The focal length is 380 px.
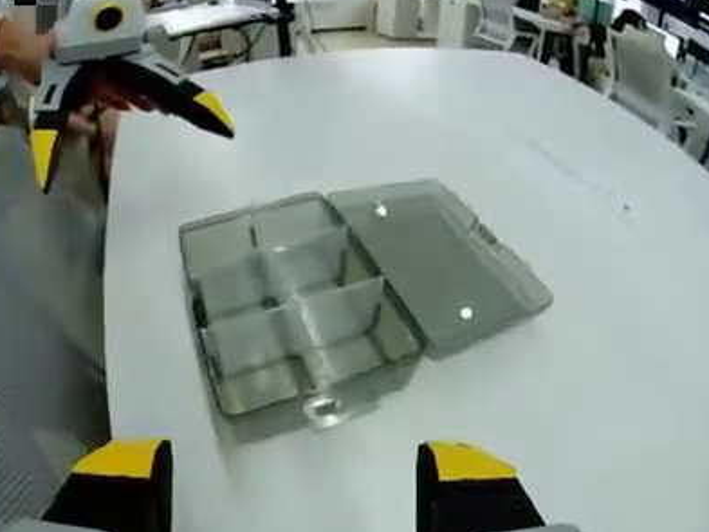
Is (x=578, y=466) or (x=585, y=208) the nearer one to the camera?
(x=578, y=466)

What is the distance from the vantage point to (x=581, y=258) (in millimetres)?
339

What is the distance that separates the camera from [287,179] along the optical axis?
400 mm

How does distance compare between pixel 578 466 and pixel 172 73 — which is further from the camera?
pixel 172 73

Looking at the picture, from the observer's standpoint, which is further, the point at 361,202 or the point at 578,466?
the point at 361,202

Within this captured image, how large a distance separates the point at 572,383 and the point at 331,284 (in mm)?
204

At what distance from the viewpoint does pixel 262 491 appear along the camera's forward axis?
181mm

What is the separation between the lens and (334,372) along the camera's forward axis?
0.239m

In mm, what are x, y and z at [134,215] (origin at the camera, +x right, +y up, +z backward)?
(-227, 55, -347)

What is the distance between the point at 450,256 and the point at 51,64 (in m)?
0.347

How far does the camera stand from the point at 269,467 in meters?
0.192

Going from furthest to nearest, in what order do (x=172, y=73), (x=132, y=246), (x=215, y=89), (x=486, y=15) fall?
(x=486, y=15), (x=215, y=89), (x=132, y=246), (x=172, y=73)

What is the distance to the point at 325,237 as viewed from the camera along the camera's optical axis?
263 mm

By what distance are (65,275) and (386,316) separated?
0.886ft

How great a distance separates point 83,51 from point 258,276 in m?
0.220

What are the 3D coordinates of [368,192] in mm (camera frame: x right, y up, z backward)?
(13, 64, -326)

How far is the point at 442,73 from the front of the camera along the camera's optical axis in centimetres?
74.6

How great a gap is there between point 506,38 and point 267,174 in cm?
346.1

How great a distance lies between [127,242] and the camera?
31.7cm

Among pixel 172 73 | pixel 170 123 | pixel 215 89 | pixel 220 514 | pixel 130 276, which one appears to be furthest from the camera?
pixel 215 89

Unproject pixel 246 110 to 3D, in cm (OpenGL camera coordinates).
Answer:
(-16.1, 24.3, -54.0)

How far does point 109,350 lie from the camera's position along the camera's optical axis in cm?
23.3

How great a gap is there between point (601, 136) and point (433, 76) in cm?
36.5
